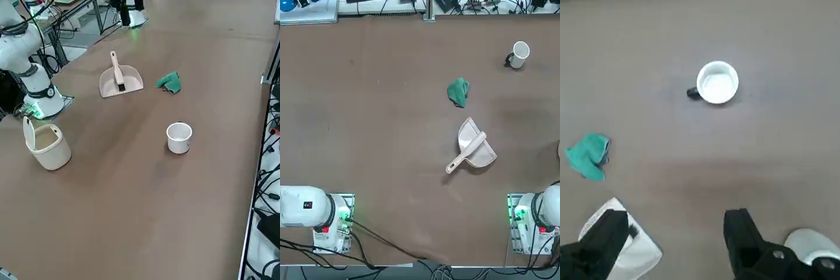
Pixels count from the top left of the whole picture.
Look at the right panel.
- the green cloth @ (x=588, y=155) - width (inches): 4.6
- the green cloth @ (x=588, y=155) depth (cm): 62.0
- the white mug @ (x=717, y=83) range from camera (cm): 58.3
